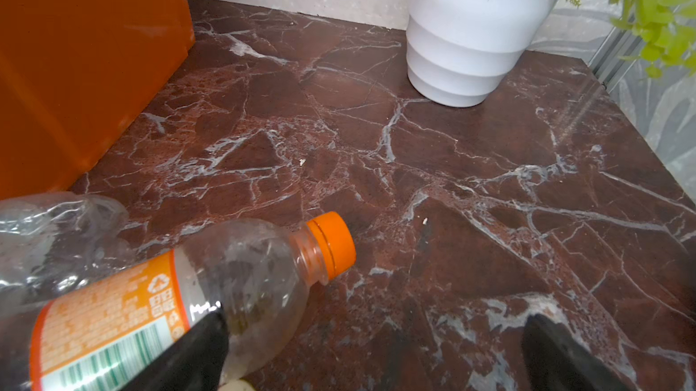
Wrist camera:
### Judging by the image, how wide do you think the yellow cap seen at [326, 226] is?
1.6 cm.

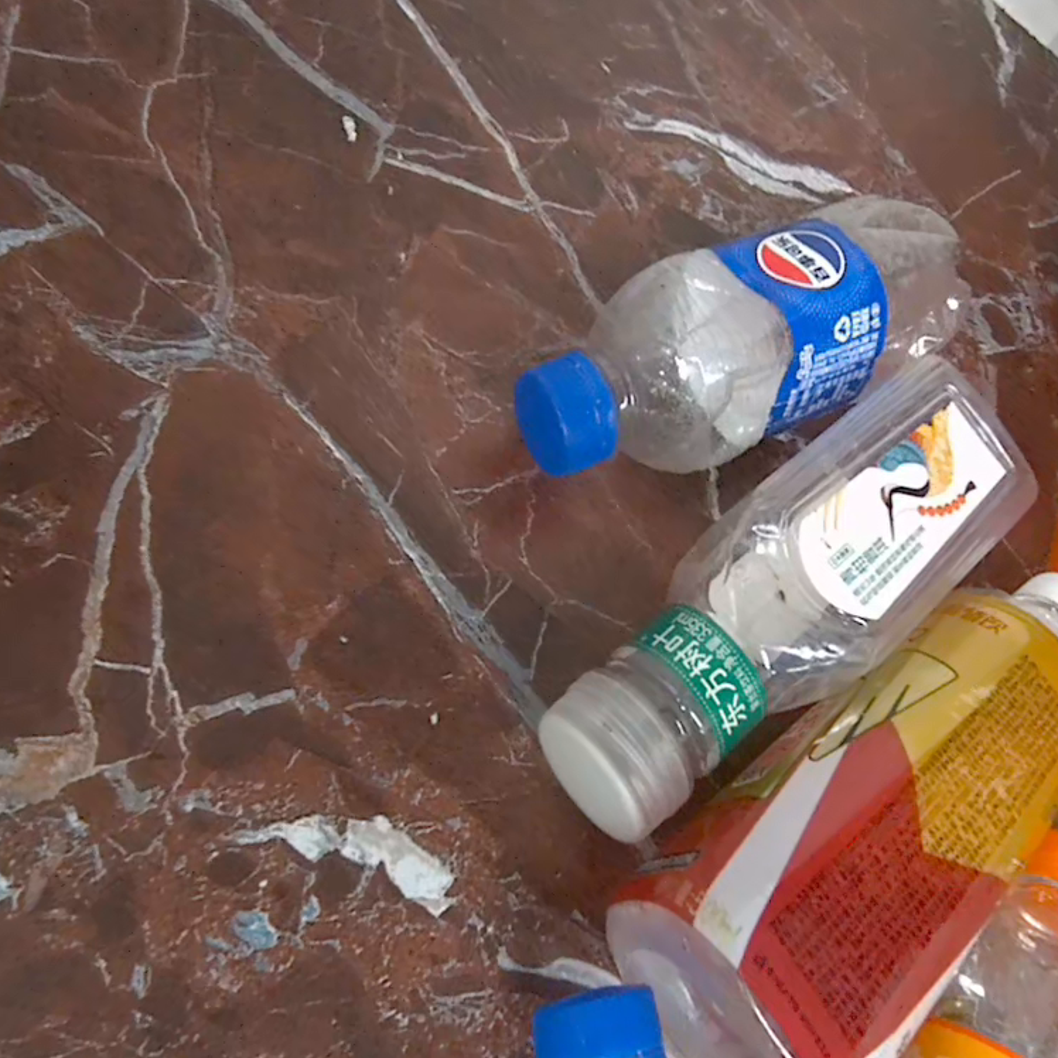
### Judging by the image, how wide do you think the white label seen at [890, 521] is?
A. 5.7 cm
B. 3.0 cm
B

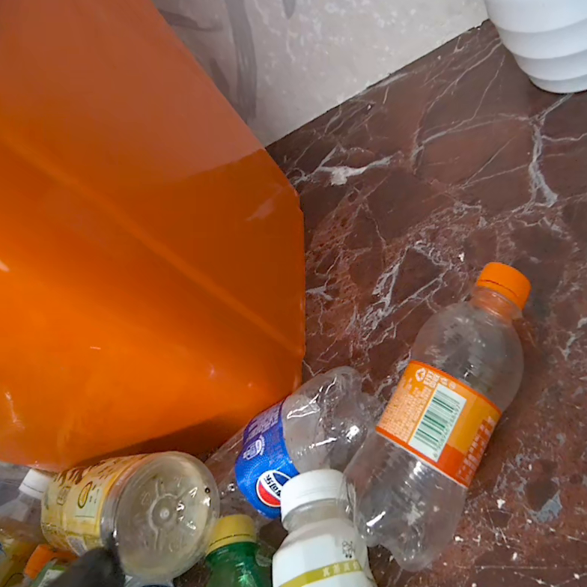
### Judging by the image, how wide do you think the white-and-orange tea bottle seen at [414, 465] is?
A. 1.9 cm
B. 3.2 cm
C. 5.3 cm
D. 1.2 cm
C

